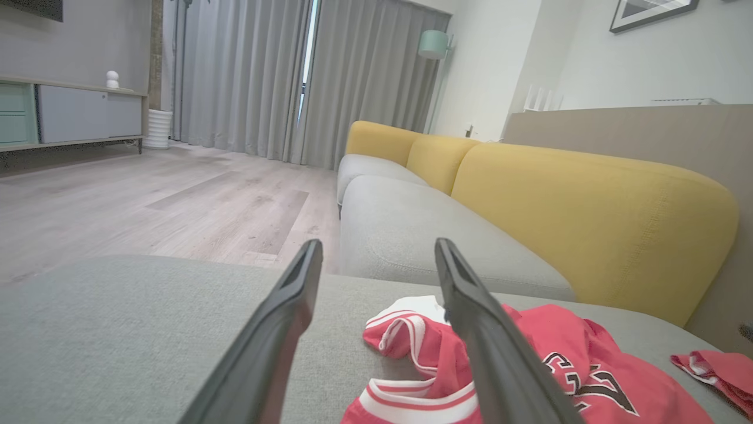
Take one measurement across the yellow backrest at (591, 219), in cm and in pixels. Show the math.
True size ≈ 39.8 cm
Opposite edges: (574, 290), (607, 156)
Size in pixels = √((607 − 574)² + (290 − 156)²) = 138 px
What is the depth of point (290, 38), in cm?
306.7
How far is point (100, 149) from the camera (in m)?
2.189
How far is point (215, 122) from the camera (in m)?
3.242
